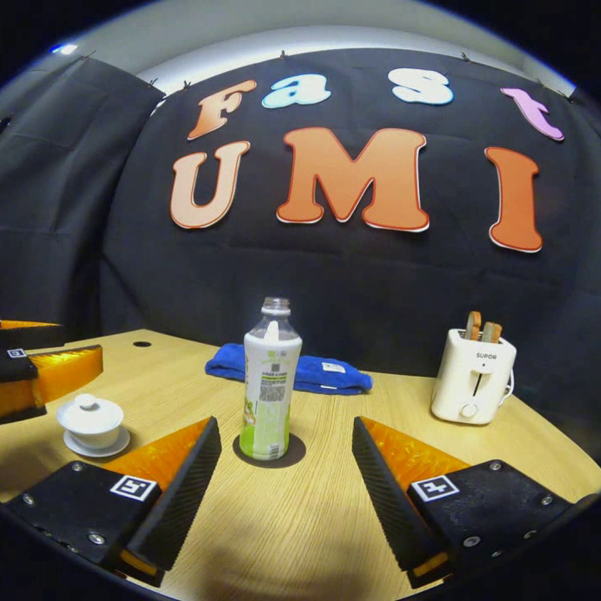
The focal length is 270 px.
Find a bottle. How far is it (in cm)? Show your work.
Location: (273, 340)
Edge pixels: (245, 377), (294, 380)
Size in the image = √((294 - 245)² + (380 - 377)²) = 49 px
Actual size ≈ 5.0 cm
Distance from the camera = focal length · actual size / size in the image = 270 · 5.0 / 49 = 27.6 cm
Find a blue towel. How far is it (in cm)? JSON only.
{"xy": [325, 376], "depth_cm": 52.3}
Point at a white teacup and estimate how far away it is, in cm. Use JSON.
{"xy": [88, 416], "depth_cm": 20.7}
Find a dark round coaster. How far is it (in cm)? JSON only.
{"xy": [295, 447], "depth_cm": 32.0}
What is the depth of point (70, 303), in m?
0.729
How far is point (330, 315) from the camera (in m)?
0.621
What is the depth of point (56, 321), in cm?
71.1
